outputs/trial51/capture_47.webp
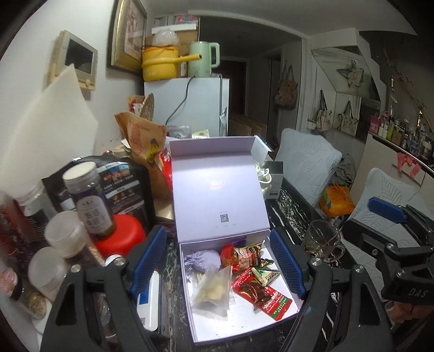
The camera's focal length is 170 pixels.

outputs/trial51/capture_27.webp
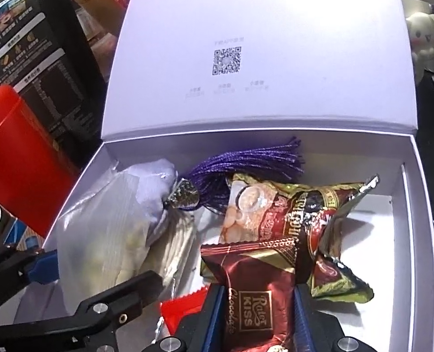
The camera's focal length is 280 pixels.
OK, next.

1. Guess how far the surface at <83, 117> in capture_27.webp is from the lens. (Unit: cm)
28.2 cm
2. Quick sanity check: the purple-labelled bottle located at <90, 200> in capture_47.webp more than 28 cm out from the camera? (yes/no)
no
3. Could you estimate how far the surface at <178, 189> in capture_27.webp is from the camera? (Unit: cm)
16.2 cm
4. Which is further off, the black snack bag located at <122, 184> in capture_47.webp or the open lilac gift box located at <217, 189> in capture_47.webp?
the open lilac gift box
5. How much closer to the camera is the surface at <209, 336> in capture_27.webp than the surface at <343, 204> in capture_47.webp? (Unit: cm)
113.6 cm
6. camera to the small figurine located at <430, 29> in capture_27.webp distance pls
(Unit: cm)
14.9 cm
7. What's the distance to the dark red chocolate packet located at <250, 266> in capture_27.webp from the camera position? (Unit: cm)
11.2 cm
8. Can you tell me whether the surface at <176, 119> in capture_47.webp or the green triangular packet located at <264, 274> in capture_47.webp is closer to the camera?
the green triangular packet located at <264, 274> in capture_47.webp
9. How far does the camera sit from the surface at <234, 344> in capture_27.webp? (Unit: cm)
9.7 cm
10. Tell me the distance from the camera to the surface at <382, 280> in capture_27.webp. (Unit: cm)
12.3 cm
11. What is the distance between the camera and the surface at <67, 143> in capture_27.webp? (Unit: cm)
28.3 cm
